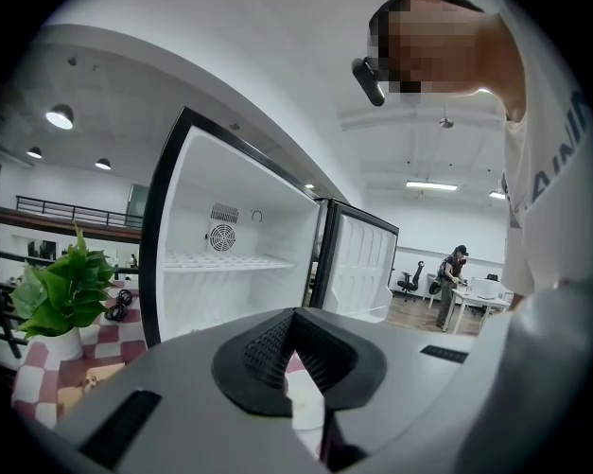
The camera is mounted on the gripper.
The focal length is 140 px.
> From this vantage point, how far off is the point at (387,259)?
556 millimetres
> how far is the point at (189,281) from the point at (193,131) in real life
368 millimetres
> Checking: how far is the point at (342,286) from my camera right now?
459 millimetres
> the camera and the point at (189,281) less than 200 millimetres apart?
no
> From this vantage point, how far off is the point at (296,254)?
454 millimetres
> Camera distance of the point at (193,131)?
135 millimetres
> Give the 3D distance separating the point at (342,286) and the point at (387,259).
263 millimetres
